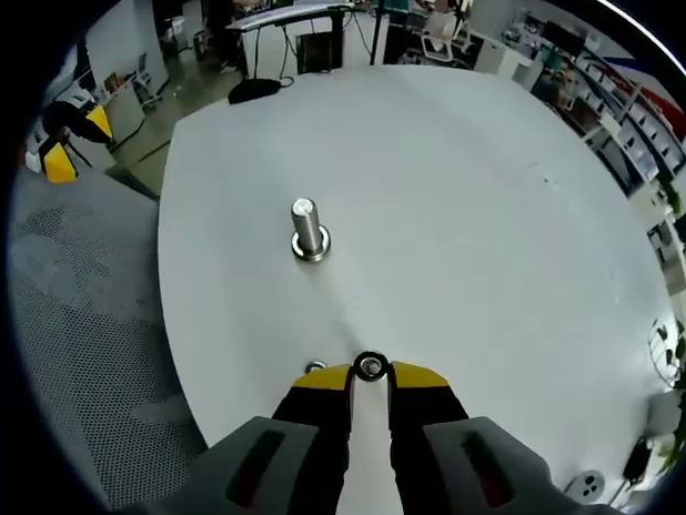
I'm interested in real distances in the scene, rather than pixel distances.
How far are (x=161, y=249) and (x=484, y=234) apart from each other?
1.255 feet

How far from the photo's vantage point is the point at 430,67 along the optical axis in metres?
0.483

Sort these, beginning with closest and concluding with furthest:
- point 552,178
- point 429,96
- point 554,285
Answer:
point 554,285 < point 552,178 < point 429,96

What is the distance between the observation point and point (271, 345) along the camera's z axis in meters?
0.183

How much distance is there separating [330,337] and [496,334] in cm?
15.9

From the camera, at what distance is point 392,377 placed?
0.293ft

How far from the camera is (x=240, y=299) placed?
200 mm

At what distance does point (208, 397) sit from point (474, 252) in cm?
30.1

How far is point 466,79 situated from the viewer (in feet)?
1.541

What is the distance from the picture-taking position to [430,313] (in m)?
0.195

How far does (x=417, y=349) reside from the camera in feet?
0.596

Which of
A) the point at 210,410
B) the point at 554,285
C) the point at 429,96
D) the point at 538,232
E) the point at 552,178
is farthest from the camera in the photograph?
the point at 429,96

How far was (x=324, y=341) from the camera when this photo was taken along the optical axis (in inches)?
7.31

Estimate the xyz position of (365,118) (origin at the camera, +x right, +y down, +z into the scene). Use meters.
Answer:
(0.032, -0.219, 0.322)

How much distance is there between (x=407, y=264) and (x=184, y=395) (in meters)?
0.255

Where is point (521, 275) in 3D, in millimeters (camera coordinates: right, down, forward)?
(200, 20, 209)

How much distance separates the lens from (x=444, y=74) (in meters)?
0.461

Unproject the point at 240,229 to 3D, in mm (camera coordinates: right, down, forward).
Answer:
(-110, -30, 233)

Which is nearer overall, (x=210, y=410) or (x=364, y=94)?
(x=210, y=410)

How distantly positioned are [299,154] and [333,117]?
105 mm

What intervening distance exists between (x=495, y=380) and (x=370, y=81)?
550 mm

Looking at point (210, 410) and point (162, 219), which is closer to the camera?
point (210, 410)

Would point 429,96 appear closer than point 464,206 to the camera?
No
